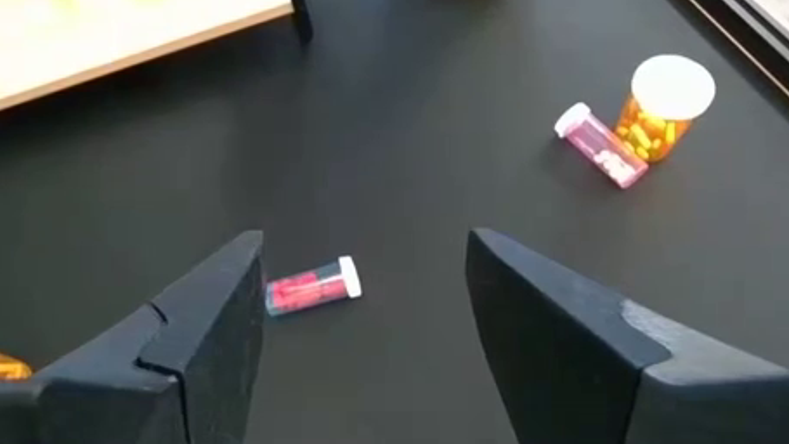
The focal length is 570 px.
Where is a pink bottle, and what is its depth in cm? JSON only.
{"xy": [581, 130], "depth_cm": 39.8}
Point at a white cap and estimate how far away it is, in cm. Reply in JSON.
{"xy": [673, 82], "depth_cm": 35.0}
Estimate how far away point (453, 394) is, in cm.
34.2
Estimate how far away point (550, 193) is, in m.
0.395
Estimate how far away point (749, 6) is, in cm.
42.2
